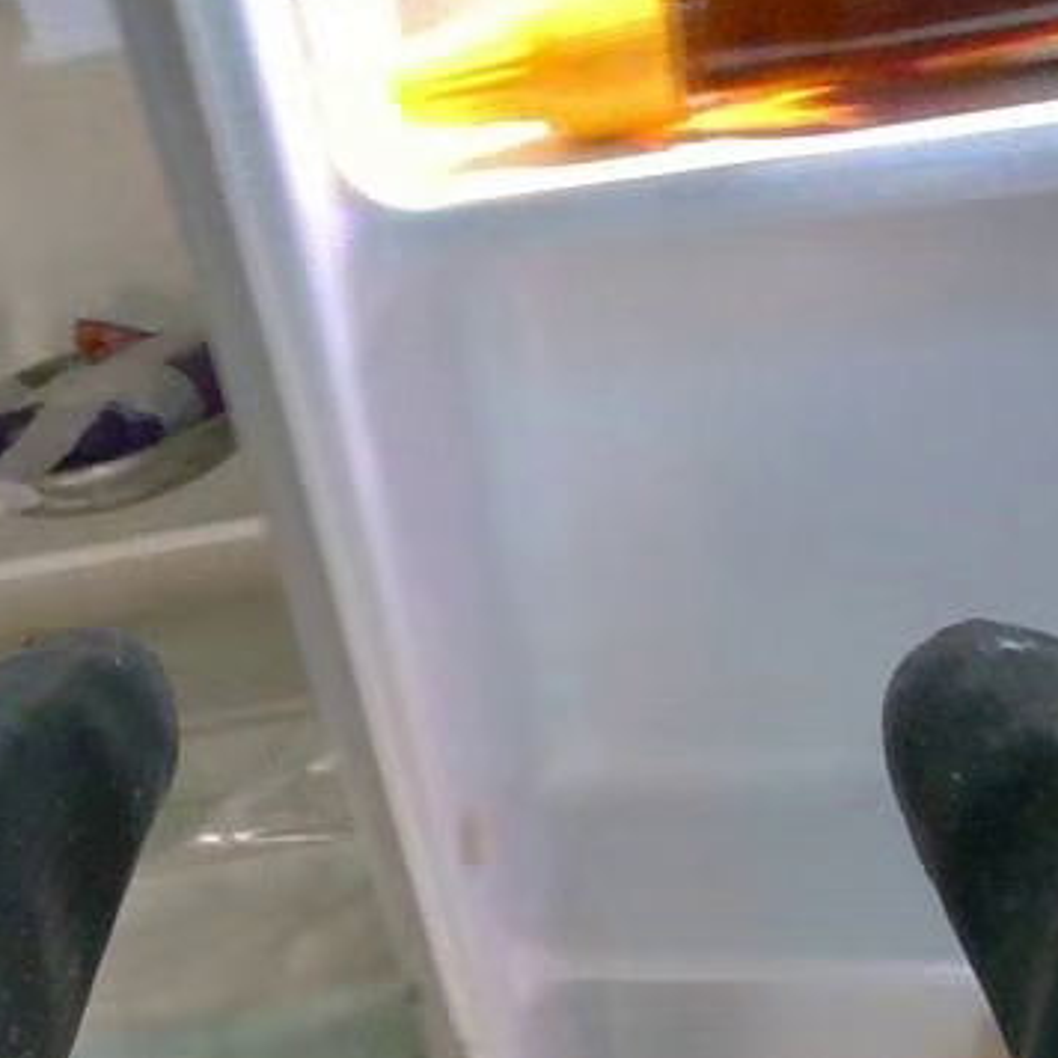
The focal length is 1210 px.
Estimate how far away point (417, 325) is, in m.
0.22
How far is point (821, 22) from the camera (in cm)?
18.1
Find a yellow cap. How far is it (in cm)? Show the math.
Position in the image: (583, 60)
Edges: (418, 57), (672, 27)
Size in pixels = √((672 - 418)² + (57 - 27)²) = 256 px
Real size ≈ 4.0 cm
Depth = focal length × real size / size in pixels = 1210 × 4.0 / 256 = 18.9 cm
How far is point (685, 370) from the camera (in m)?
0.26
